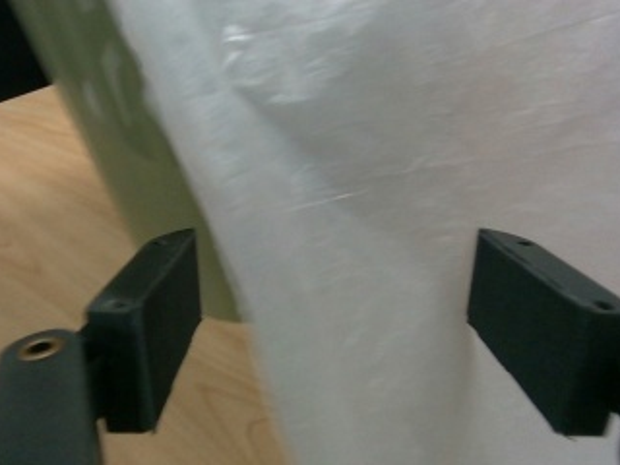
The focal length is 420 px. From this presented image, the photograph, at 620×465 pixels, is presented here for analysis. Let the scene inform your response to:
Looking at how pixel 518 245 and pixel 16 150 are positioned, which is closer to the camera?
pixel 518 245

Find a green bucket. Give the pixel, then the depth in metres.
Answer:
(105, 107), 0.161 metres

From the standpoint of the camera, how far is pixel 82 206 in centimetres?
30.6

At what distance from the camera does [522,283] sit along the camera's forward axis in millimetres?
84

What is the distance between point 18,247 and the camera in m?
0.271

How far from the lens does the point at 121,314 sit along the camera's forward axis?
0.065 meters

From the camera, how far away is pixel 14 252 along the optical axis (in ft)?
0.877

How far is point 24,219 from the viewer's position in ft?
0.967

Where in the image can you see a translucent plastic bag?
[469,146]

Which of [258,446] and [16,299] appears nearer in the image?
[258,446]

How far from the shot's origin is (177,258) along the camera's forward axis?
0.290ft

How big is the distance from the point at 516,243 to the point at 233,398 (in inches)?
5.67

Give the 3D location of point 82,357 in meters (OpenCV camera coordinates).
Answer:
(-0.034, 0.019, 0.061)

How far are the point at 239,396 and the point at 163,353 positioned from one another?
0.408 ft

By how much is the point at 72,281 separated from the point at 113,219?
0.060 metres

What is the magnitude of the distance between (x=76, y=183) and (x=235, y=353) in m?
0.218

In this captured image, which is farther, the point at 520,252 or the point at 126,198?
the point at 126,198

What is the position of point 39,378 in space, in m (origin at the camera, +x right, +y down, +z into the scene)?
(-0.037, 0.020, 0.056)

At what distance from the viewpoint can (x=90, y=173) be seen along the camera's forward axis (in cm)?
34.1
